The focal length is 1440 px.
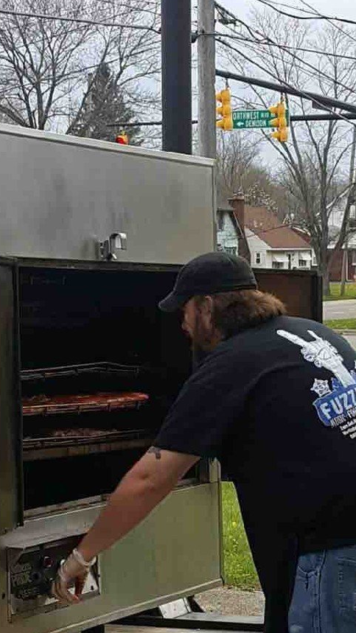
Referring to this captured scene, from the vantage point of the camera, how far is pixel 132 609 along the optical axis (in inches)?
193

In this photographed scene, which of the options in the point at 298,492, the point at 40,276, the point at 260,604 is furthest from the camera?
the point at 260,604

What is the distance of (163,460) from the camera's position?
13.4 ft

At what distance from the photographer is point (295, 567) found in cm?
404

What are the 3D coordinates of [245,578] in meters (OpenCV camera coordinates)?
(0.40, 1.56, 8.48)

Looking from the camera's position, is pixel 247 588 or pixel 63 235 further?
pixel 247 588

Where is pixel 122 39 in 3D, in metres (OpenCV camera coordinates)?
(-1.65, -8.29, 44.09)

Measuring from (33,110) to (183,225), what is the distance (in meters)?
40.9

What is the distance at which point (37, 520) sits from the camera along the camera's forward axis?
4.33 metres

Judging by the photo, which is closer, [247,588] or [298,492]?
[298,492]

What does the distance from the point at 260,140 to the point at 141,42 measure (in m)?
19.5

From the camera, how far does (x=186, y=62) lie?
446 inches

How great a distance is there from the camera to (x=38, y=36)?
44.1m

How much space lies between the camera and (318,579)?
156 inches

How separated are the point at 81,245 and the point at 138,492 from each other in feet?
2.98

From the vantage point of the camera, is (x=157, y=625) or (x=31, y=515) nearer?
(x=31, y=515)

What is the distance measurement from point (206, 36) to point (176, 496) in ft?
46.1

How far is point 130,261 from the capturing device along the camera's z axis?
486 cm

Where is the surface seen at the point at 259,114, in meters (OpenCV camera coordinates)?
(1.44, -3.52, 25.52)

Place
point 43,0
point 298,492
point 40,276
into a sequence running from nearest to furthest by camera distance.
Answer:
point 298,492, point 40,276, point 43,0

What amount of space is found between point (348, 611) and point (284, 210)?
72.9 m

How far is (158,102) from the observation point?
46.7m

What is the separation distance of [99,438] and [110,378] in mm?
511
